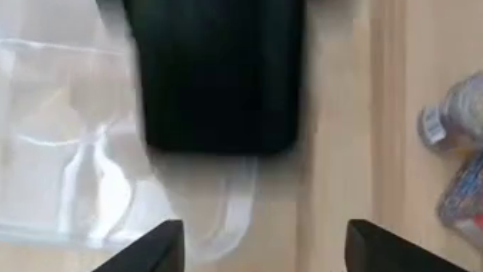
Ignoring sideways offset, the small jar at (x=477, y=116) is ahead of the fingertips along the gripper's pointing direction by 15.0 centimeters.
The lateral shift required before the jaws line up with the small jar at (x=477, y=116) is 13.1 centimeters to the right.
